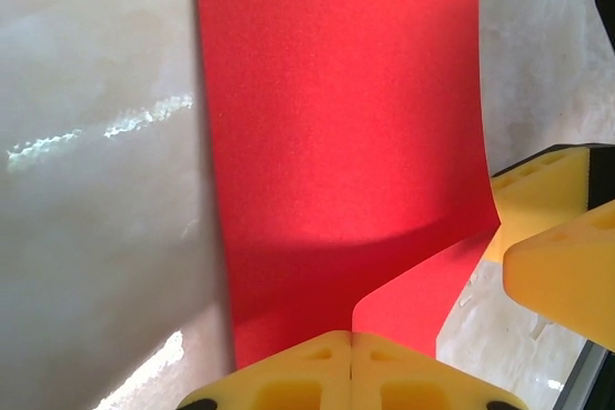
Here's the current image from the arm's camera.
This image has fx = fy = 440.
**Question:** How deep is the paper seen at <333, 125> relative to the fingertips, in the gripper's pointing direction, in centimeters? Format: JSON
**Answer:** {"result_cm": 5.1}

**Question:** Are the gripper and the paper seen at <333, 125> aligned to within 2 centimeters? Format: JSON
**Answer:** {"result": false}

